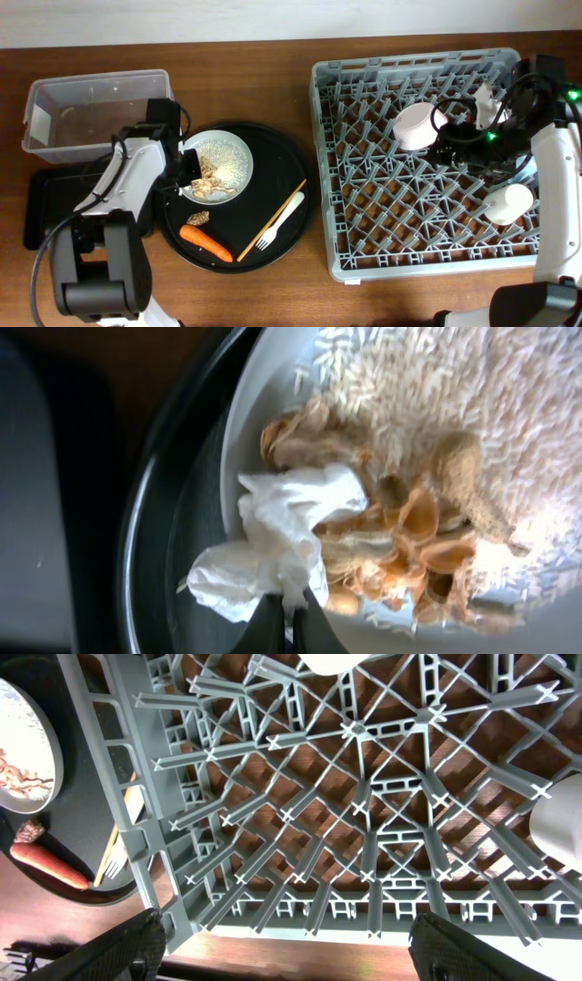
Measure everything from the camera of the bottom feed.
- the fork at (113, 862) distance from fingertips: 42 centimeters
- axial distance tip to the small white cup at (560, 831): 11 centimeters
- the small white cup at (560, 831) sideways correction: right by 19 centimeters
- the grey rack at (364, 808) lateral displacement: right by 6 centimeters
